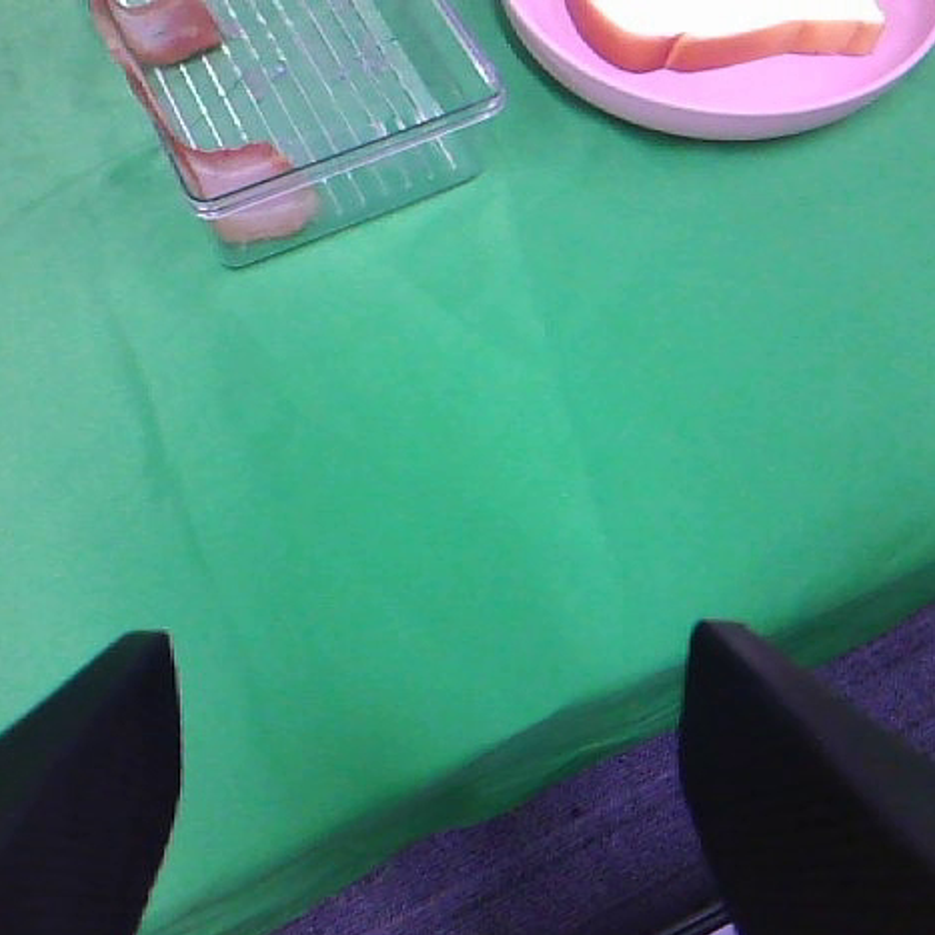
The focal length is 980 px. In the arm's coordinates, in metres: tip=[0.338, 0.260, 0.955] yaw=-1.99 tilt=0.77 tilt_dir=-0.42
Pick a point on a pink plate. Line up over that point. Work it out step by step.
Pink plate: pixel (779, 95)
Going straight down, the gripper lands at: (408, 800)
Gap right in the image ≈ 0.164 m
Gap up in the image ≈ 0.301 m
Image right, in the arm's axes = (cos(yaw), sin(yaw)) = (cos(-1.99), sin(-1.99)) = (-0.407, -0.913)
Image up, in the arm's axes = (-sin(yaw), cos(yaw)) = (0.913, -0.407)
Move = gap right * image right + gap up * image up = 0.164 * (-0.407, -0.913) + 0.301 * (0.913, -0.407) = (0.208, -0.272) m
Target = tip + move = (0.338, 0.260) + (0.208, -0.272) = (0.546, -0.012) m
Length of the move = sqrt(0.208^2 + (-0.272)^2) = 0.342 m
Already lined up (within 0.02 m)? 0.342 >= 0.02, so no
